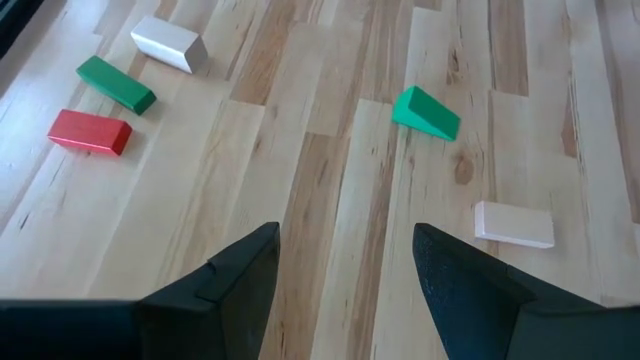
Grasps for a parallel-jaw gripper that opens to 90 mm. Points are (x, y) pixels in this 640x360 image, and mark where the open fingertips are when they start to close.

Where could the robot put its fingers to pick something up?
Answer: [[99, 105], [135, 71]]

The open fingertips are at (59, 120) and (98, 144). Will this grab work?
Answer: No

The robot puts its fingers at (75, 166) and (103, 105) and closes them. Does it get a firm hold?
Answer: Yes

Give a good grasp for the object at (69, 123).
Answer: [[80, 160], [106, 111]]

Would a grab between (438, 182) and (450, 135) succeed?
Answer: No

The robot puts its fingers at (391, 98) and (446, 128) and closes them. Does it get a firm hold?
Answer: No

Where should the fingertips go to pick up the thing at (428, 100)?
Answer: [[406, 137], [429, 91]]

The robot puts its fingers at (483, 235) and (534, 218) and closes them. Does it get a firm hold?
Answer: No

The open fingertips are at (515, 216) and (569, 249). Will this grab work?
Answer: No

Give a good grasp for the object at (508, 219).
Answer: [[508, 198], [511, 256]]

